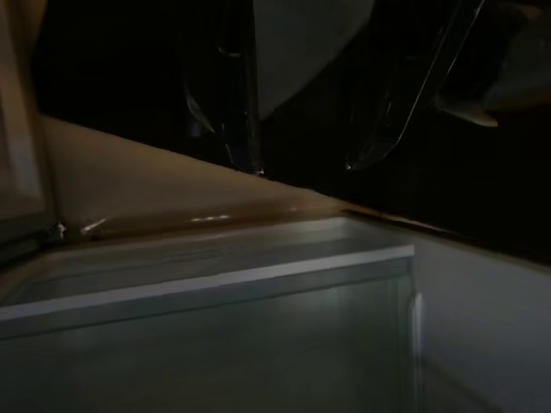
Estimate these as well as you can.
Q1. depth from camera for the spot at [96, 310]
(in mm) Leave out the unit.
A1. 322

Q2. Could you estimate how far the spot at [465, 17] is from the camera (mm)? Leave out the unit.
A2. 62

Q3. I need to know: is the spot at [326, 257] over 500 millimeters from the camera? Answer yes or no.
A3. No.

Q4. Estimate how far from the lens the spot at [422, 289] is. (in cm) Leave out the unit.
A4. 38.2

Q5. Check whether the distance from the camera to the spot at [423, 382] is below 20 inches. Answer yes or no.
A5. Yes.

